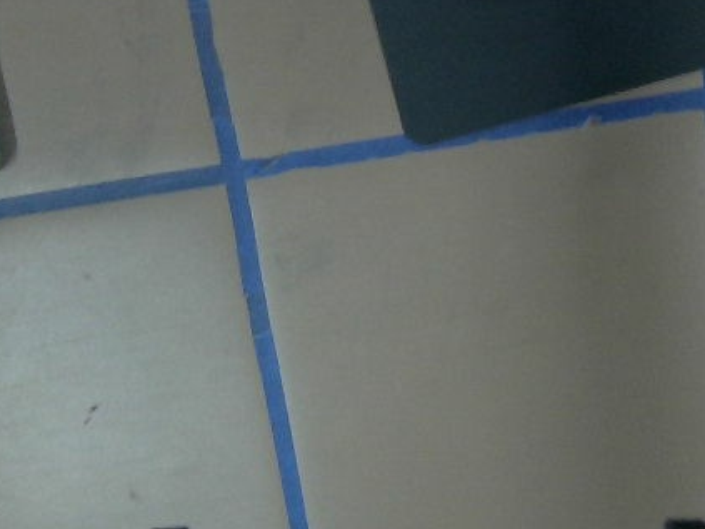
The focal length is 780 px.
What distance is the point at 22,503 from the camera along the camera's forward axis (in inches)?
16.31

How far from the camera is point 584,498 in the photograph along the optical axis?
0.417 meters

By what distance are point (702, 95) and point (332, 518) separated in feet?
0.942

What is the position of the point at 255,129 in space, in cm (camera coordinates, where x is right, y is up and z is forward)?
(-4.7, 6.5, 37.6)

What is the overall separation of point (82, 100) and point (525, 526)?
0.317 metres

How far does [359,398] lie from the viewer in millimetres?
404

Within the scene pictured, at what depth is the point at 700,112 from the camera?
377 millimetres

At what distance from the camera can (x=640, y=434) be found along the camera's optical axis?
410mm

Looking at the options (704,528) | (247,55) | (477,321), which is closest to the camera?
(704,528)

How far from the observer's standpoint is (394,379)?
0.403 m

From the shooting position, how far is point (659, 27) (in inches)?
14.45

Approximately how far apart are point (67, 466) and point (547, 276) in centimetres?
26.9

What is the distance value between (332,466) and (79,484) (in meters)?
0.134

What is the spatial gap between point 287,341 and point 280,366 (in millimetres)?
14

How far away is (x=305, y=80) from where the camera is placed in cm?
37.2

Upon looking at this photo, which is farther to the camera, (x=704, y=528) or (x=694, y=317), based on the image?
(x=694, y=317)

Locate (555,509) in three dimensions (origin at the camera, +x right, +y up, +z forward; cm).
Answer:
(11.0, -13.3, 41.8)

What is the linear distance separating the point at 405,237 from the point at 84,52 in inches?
6.98

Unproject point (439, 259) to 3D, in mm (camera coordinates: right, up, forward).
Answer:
(44, 3, 390)

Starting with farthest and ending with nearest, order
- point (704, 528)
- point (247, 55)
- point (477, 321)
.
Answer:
1. point (477, 321)
2. point (247, 55)
3. point (704, 528)

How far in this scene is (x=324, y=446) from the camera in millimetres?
409

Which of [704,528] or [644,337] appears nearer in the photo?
[704,528]

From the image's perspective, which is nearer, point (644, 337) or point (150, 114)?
point (150, 114)
